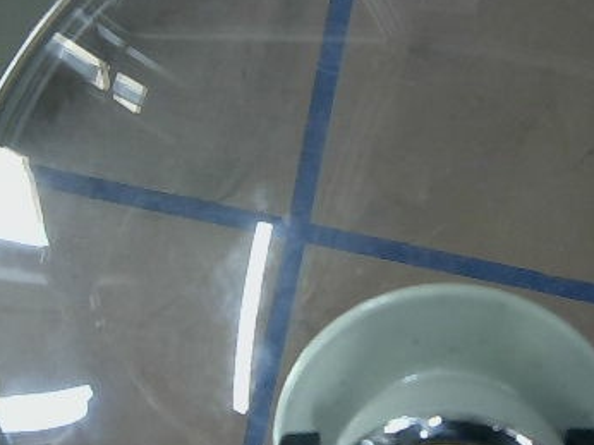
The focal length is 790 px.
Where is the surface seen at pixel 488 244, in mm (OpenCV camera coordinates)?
(86, 10, 353)

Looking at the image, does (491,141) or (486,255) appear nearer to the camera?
(491,141)

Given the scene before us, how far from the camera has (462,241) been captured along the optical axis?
36.5cm

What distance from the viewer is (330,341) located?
0.503ft

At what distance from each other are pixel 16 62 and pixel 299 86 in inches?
5.85

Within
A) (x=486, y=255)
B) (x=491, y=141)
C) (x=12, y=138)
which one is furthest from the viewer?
(x=486, y=255)

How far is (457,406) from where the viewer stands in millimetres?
137

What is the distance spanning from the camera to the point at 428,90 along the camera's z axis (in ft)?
1.050

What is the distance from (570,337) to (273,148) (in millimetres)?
212

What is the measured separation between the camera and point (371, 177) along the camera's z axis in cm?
35.2

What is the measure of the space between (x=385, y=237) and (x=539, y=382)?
0.703 ft

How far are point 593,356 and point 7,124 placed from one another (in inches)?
5.65

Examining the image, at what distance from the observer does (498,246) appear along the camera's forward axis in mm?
352

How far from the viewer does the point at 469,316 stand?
0.152m

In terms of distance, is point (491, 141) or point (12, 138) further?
point (491, 141)

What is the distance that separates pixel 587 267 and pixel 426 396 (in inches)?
8.80

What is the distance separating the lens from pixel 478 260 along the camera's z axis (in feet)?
1.208

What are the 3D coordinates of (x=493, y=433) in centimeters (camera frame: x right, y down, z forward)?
(3.2, 3.5, 13.1)

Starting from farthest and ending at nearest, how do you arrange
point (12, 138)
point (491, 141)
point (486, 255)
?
point (486, 255), point (491, 141), point (12, 138)

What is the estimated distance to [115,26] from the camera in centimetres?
18.4

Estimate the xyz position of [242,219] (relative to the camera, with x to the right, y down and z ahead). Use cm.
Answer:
(-2.3, -0.2, 34.2)
